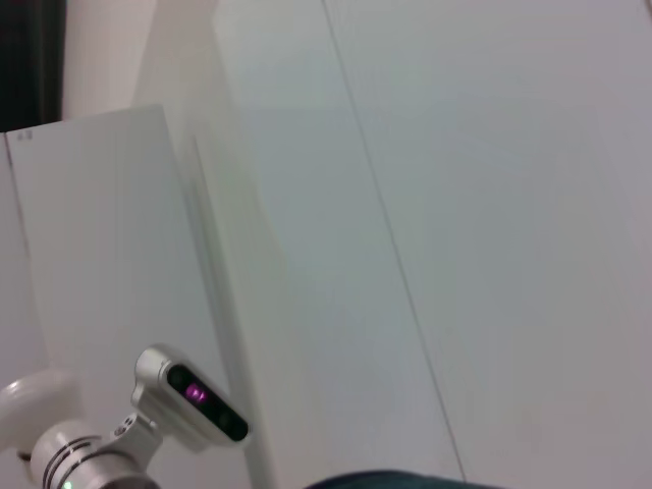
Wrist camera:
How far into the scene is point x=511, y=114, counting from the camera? 0.52 m
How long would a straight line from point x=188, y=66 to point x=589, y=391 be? 1.20 m
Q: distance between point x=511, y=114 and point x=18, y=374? 1.24 m
